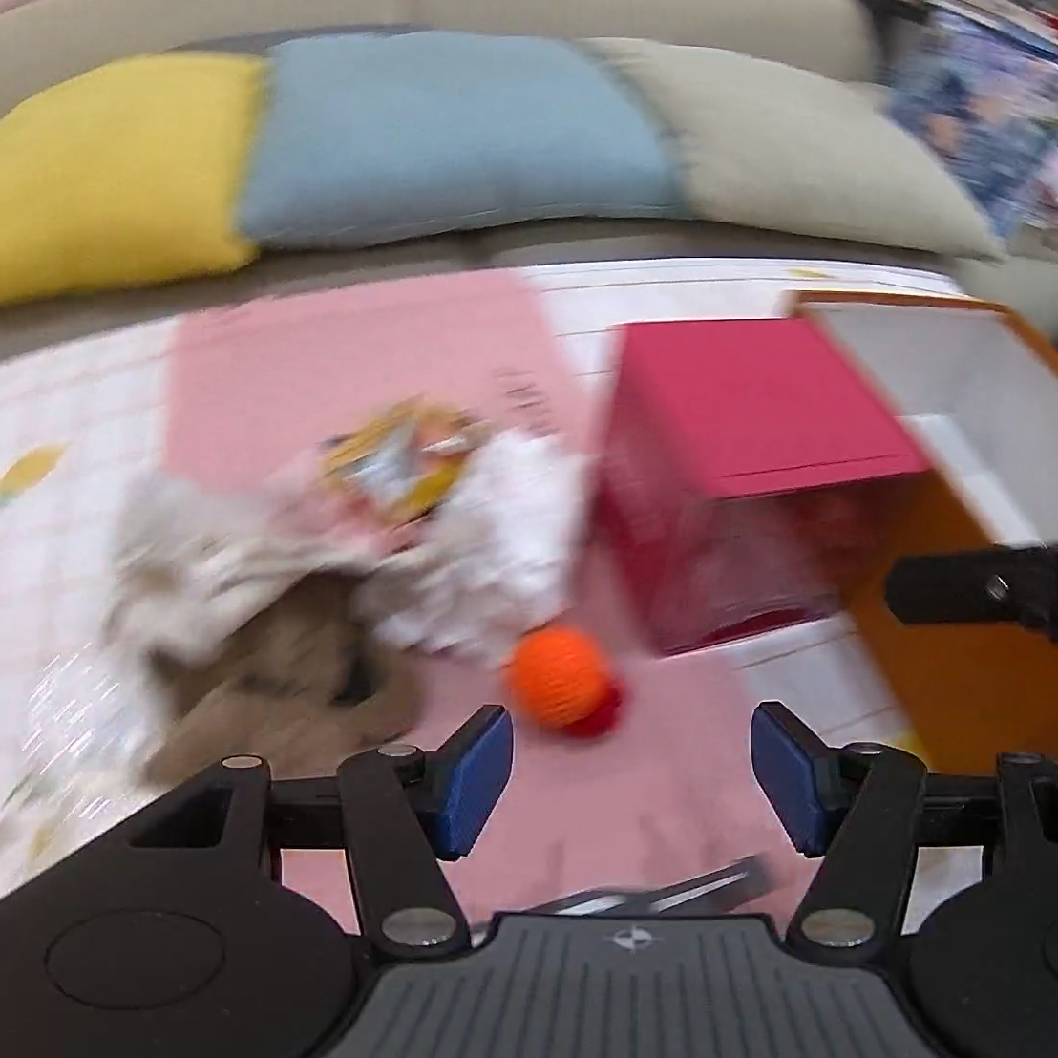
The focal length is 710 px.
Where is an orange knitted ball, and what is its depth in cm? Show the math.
Pixel: (560, 676)
Edge pixels: (536, 631), (580, 719)
Apparent span = sqrt((580 - 536)^2 + (719 - 631)^2) = 98 px
Actual span: about 4.3 cm
Distance = focal length * actual span / apparent span = 710 * 4.3 / 98 = 31.2 cm
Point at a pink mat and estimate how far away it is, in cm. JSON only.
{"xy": [352, 370], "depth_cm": 44.5}
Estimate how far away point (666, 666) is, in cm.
34.9
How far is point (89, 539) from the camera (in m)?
0.325
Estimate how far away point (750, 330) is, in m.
0.342
